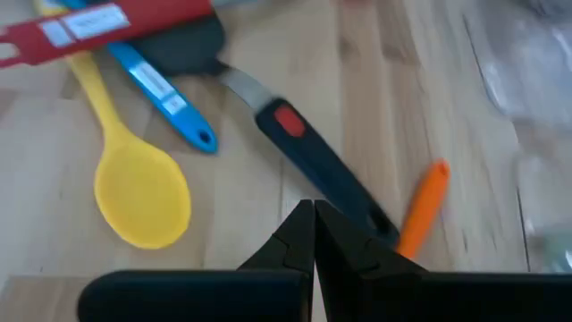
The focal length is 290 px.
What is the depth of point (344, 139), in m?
0.21
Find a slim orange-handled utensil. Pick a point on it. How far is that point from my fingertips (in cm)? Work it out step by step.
Where the fingertips would meet: at (314, 211), depth ~ 10.9 cm
Slim orange-handled utensil: at (424, 207), depth ~ 20.2 cm
Ahead = object depth - fingertip depth = 20.2 - 10.9 = 9.3 cm
Right of the fingertips ~ 8.6 cm
Down from the fingertips ~ 1.3 cm
Total distance = sqrt(ahead**2 + right**2 + down**2) = sqrt(9.3**2 + 8.6**2 + 1.3**2) = 12.7 cm
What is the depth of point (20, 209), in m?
0.15
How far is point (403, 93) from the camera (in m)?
0.25
